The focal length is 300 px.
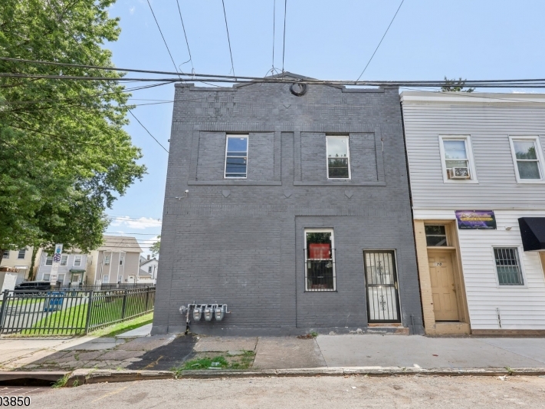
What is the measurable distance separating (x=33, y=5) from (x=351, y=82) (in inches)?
458

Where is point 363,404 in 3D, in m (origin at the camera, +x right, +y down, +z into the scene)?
(1.34, 2.92, 4.40)

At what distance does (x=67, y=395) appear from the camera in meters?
5.06

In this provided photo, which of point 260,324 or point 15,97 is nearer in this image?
point 260,324

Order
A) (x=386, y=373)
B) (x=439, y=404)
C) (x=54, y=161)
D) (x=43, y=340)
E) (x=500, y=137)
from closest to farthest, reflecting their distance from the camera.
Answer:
(x=439, y=404), (x=386, y=373), (x=43, y=340), (x=500, y=137), (x=54, y=161)

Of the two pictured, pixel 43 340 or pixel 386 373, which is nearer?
pixel 386 373

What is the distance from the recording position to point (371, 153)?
1018 centimetres

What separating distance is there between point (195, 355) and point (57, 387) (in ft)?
8.22

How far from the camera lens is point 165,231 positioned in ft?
31.4

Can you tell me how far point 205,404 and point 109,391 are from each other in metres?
1.85

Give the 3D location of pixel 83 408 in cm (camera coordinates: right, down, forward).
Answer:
(-266, 288, 442)

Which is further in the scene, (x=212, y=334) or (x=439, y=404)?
(x=212, y=334)

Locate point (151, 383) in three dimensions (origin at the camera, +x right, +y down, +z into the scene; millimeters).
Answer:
(-2150, 3185, 5536)

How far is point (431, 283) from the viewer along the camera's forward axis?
30.9ft

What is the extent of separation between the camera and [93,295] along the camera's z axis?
30.4 ft

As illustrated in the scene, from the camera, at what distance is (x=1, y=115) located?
11.4 meters

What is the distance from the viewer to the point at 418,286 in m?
9.03

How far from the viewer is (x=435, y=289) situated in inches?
372

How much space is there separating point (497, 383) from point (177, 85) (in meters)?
11.6

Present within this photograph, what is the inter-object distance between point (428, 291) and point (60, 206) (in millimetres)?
14225

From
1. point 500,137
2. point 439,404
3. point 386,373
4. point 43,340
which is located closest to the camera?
point 439,404

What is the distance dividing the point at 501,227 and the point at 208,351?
31.0 ft

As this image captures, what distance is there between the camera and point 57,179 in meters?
12.2
